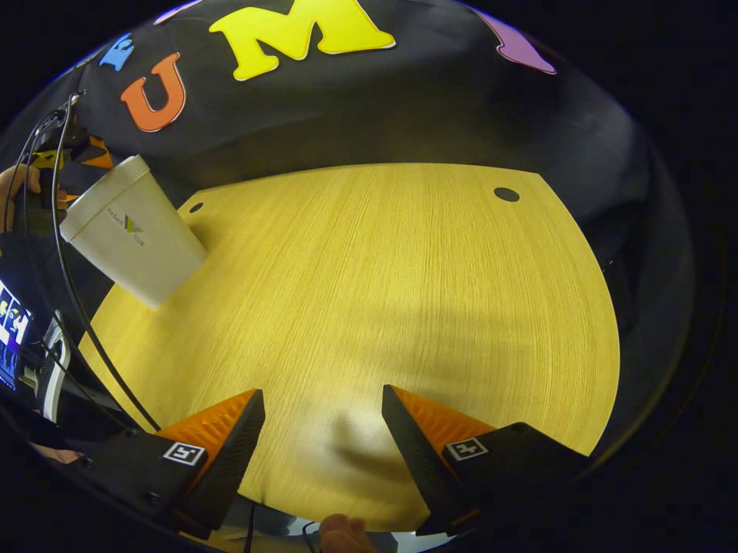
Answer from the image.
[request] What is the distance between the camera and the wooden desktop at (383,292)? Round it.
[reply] Roughly 12 in.
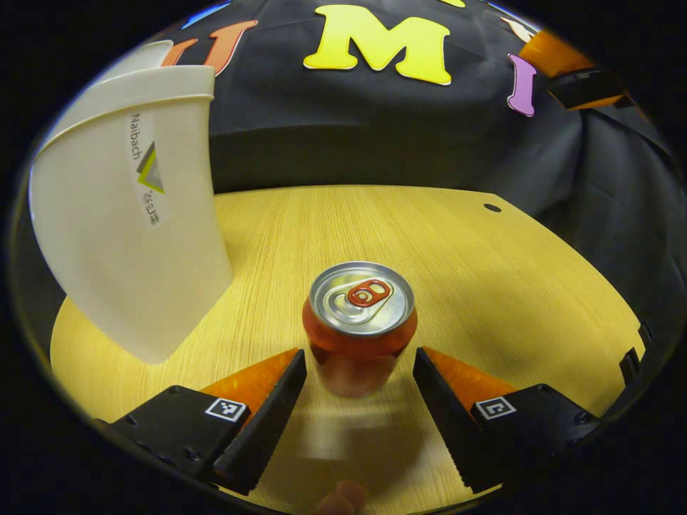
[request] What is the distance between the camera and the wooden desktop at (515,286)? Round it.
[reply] Roughly 10 in.
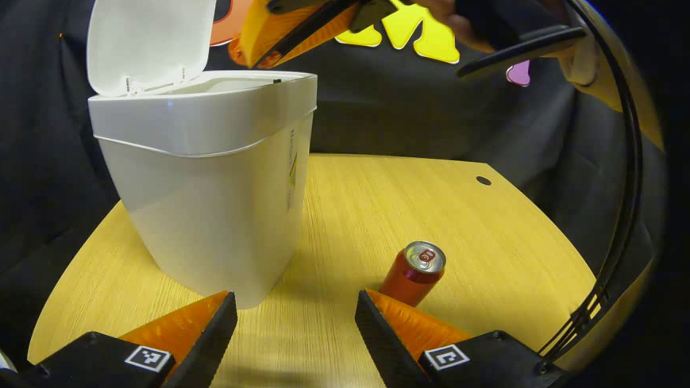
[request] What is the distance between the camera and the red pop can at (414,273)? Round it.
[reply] Roughly 9 in.
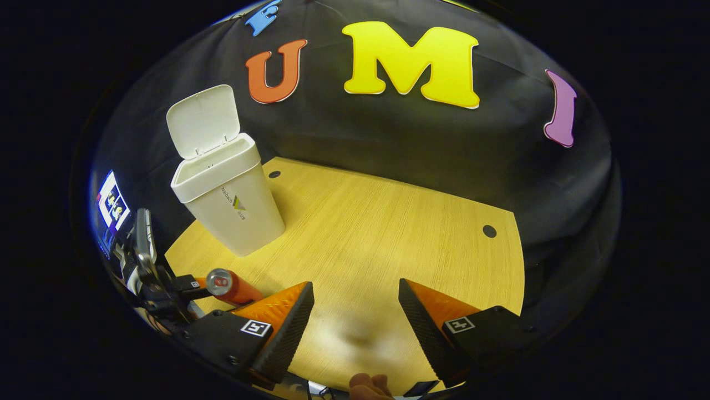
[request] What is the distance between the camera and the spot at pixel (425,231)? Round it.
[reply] Roughly 17 in.
